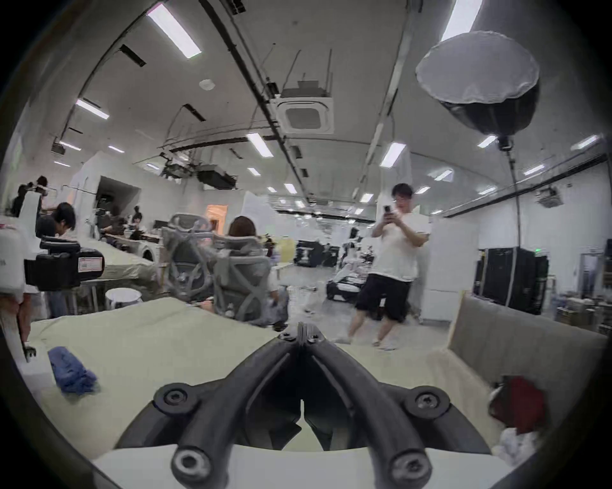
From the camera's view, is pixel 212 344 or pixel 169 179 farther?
pixel 169 179

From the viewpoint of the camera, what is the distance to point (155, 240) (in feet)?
6.616

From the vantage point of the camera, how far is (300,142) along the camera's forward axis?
237.11 inches

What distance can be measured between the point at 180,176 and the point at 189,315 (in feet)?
23.698

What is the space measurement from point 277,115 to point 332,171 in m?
4.959

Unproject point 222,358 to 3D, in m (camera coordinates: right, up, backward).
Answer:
(-0.350, -0.473, -0.607)

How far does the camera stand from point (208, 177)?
592.7 cm

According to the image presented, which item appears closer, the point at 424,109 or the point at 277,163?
the point at 424,109

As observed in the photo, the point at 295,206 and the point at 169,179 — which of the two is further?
the point at 295,206

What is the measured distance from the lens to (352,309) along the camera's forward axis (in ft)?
9.945

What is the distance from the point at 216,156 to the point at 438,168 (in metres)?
8.818

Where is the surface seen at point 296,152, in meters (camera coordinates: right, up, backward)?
(-0.363, 3.651, -6.538)

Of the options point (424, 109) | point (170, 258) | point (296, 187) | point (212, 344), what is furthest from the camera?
point (296, 187)

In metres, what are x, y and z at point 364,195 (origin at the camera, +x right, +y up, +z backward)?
(2.253, 1.901, -6.617)

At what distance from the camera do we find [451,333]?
0.796 metres

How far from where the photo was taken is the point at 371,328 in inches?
87.43

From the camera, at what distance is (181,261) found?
1360 mm

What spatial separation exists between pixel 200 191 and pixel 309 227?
5041mm

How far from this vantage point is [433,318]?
237.3cm

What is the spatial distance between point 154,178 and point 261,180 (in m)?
4.553

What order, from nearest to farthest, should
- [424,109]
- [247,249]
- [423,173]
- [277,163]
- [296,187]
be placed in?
[247,249]
[424,109]
[423,173]
[277,163]
[296,187]

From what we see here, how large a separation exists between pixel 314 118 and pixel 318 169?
479.5 cm

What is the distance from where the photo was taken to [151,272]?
155.7 cm
